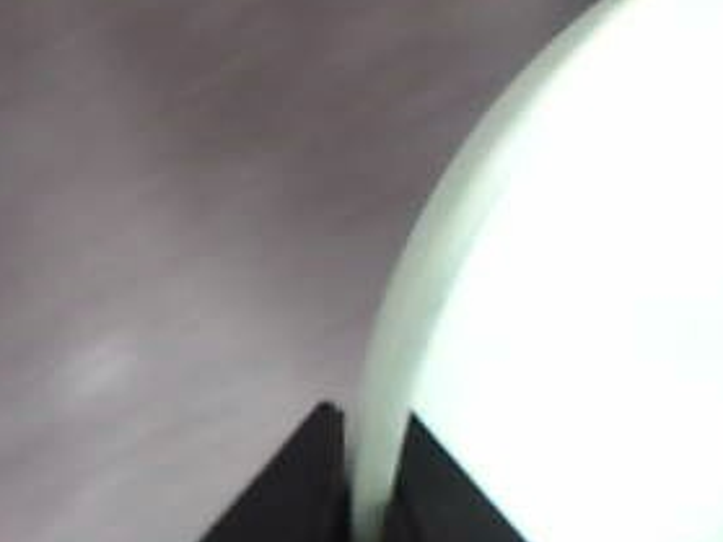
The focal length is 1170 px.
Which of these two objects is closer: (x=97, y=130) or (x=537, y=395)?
(x=537, y=395)

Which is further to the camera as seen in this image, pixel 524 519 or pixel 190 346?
pixel 190 346

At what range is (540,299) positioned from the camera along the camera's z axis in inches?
5.65

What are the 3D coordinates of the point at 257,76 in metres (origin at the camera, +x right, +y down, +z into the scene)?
(-0.022, -0.042, 0.251)

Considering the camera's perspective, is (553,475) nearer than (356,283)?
Yes

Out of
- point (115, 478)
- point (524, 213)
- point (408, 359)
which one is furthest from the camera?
point (115, 478)

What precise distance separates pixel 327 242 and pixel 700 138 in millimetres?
121

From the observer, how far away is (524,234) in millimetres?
139

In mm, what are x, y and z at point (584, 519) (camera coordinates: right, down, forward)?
(28, 31, 153)

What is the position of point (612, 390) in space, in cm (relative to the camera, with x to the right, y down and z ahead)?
(3.2, 1.5, 15.2)

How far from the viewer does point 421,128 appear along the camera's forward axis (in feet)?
0.857

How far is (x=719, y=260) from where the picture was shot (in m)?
0.153

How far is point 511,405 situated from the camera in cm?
14.4

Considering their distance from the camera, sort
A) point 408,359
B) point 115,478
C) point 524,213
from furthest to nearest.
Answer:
point 115,478 → point 524,213 → point 408,359

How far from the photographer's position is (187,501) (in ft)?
0.797

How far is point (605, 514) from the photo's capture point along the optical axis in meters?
0.154

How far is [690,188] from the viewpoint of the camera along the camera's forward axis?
0.483ft

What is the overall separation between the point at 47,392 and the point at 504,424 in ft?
0.404

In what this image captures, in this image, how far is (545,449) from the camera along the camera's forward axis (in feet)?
0.487

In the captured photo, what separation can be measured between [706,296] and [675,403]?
0.57 inches

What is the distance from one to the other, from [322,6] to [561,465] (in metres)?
0.138

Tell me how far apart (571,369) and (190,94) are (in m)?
0.127

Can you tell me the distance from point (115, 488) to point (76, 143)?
7.0 centimetres
